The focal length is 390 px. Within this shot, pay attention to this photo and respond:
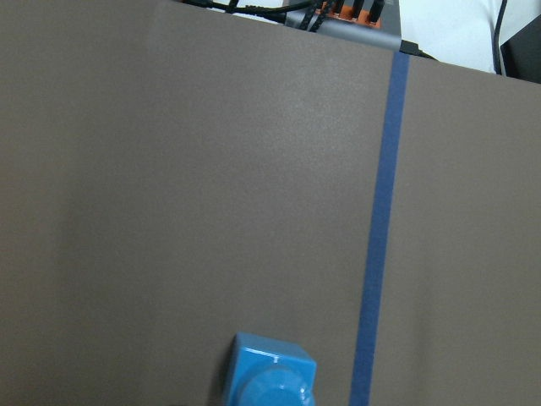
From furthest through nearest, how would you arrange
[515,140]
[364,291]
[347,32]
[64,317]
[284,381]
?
[347,32] → [515,140] → [364,291] → [64,317] → [284,381]

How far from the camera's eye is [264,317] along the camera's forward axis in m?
0.191

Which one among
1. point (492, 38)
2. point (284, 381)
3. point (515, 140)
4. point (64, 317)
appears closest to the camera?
point (284, 381)

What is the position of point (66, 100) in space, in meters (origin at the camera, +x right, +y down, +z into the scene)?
(-0.103, -0.051, 0.196)

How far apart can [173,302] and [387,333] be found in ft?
0.355

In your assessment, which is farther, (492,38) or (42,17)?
(492,38)

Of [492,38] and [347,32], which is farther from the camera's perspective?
[492,38]

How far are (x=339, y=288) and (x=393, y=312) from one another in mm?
31

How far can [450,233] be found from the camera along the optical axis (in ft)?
0.699

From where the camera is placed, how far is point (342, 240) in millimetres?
204

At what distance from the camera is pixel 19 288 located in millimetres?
178

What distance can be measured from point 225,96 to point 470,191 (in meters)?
0.146

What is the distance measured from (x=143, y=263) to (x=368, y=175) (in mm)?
125

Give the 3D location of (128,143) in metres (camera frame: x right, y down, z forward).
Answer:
(-0.072, -0.029, 0.197)

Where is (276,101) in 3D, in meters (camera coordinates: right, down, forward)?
(0.003, -0.054, 0.212)

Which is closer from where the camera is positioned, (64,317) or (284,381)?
(284,381)

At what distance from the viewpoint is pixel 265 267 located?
196mm

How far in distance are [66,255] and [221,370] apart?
91mm

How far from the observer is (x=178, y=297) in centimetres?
18.8

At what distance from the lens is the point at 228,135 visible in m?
0.205

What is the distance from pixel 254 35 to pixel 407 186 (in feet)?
0.388

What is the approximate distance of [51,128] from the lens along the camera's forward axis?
19.3 centimetres

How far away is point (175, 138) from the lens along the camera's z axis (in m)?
0.201
